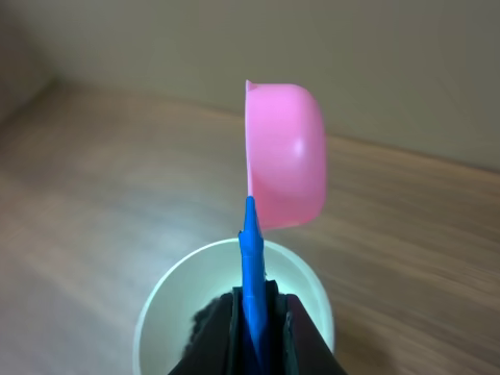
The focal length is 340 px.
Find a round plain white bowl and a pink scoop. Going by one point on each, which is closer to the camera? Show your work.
Round plain white bowl: at (201, 277), depth: about 34.7 cm
Pink scoop: at (284, 136), depth: about 13.3 cm
Depths: 13.3 < 34.7
Answer: pink scoop
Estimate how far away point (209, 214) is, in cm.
48.3
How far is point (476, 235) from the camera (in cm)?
38.5
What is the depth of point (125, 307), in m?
0.42
